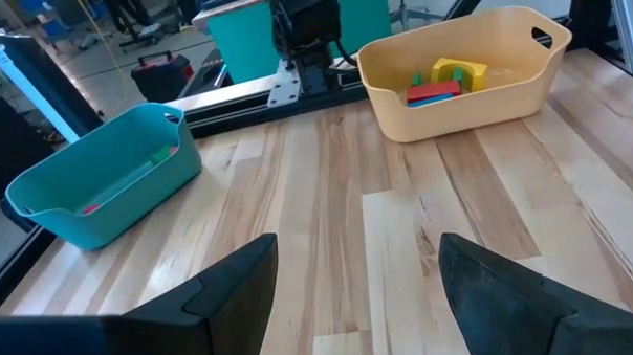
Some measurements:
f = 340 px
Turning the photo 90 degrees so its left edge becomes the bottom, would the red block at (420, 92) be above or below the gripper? Above
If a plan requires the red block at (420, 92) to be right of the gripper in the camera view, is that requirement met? Yes
